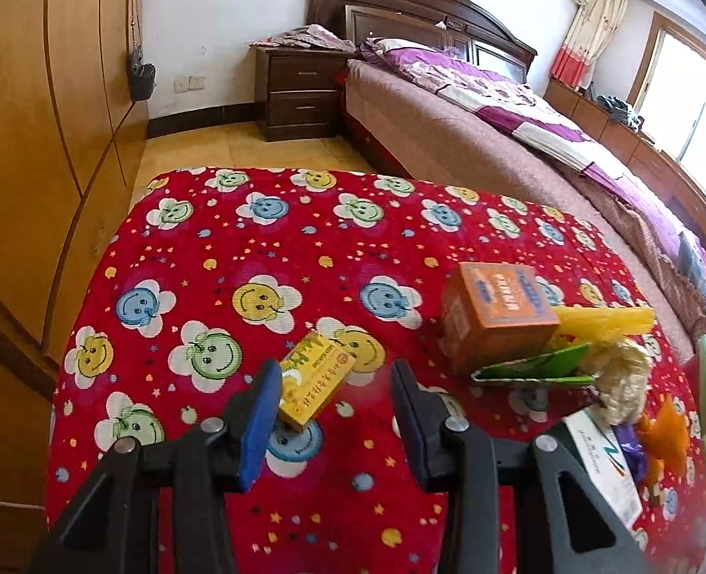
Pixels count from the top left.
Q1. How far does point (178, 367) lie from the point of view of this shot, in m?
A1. Its depth is about 0.132 m.

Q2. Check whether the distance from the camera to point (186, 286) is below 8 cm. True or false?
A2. False

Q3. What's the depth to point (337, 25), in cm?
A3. 127.5 cm.

